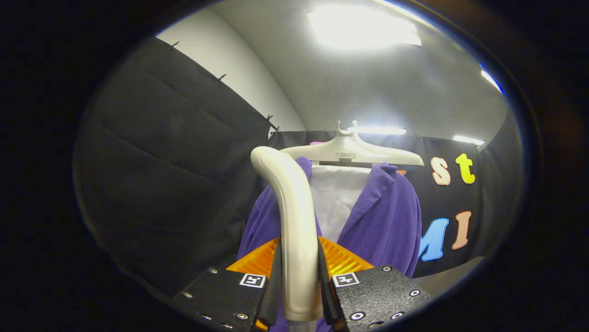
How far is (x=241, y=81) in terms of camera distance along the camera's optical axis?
1.240m

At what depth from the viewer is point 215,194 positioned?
69.8 cm

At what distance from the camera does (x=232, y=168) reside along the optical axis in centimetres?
81.7

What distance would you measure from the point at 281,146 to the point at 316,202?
0.901 metres

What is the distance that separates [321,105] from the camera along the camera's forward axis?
2.418 m

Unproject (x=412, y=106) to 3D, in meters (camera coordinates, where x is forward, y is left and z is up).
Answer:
(1.696, -1.827, 1.205)

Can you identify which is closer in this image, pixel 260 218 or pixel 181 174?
pixel 260 218

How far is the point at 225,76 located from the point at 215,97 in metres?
0.663

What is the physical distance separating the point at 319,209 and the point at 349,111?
264.2 centimetres

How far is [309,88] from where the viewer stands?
2.006 metres

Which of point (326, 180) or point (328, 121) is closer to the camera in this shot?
point (326, 180)

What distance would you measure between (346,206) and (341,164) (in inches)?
4.37

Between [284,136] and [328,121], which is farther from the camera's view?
[328,121]

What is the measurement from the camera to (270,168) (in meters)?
0.149

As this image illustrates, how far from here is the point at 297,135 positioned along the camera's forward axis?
1.131 meters

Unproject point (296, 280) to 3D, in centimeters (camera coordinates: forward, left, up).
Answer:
(8.5, 0.2, -9.4)

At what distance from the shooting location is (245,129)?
3.131 ft

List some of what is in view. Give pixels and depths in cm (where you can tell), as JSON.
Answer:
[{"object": "cream-white garment steamer", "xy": [294, 216], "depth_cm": 12.3}, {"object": "purple ribbed jacket", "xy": [386, 221], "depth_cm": 20.5}, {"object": "white hanger", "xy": [352, 149]}]
